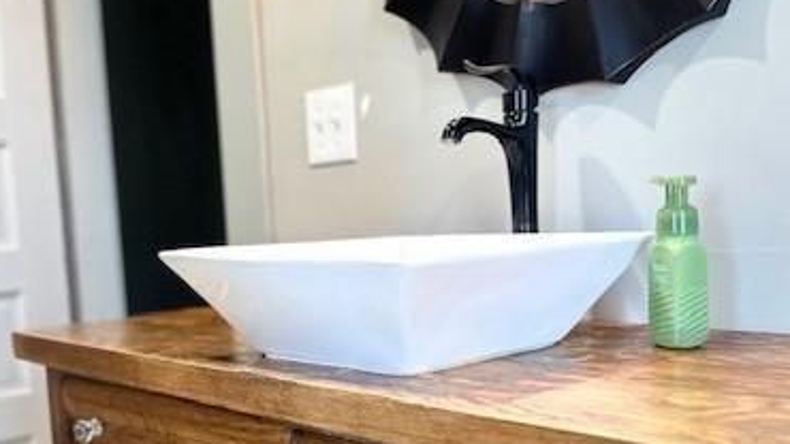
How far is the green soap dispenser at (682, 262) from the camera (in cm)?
102.1
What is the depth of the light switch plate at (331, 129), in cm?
163.0
